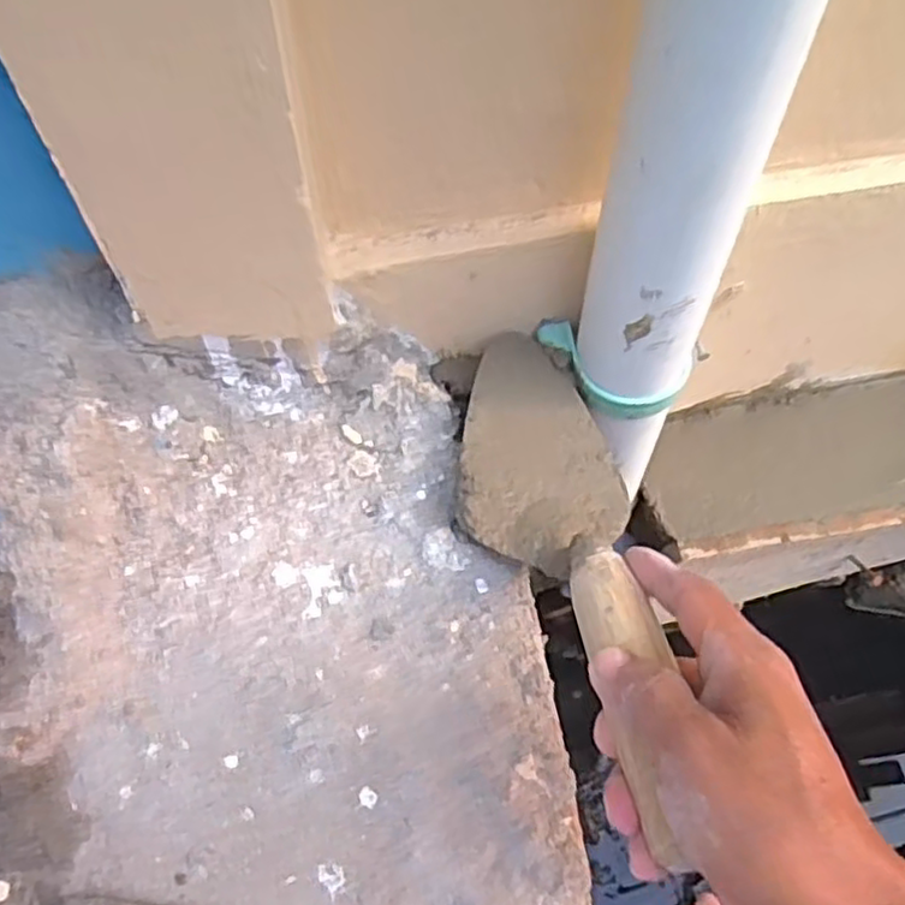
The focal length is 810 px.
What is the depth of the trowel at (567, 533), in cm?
36.6
